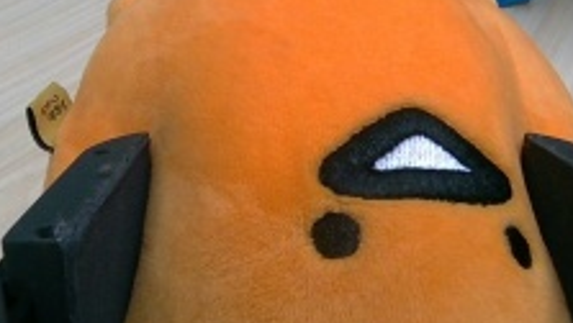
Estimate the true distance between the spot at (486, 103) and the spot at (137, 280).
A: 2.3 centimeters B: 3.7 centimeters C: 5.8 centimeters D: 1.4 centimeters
C
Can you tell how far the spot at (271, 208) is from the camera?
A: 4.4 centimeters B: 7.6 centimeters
B
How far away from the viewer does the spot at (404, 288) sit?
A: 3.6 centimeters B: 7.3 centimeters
B
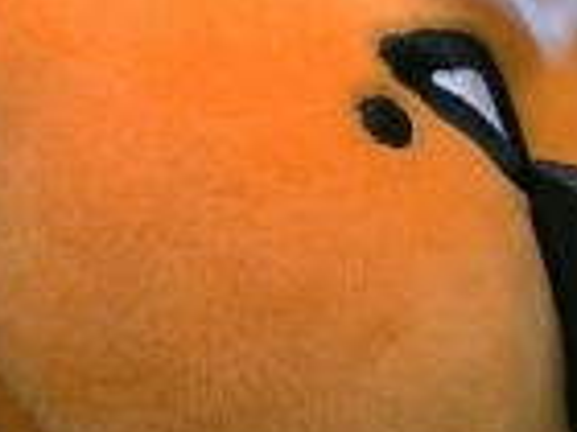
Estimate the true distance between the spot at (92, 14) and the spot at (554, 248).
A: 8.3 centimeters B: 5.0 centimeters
B
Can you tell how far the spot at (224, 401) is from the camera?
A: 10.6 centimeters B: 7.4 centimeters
B
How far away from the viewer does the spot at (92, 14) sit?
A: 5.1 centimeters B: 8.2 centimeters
B
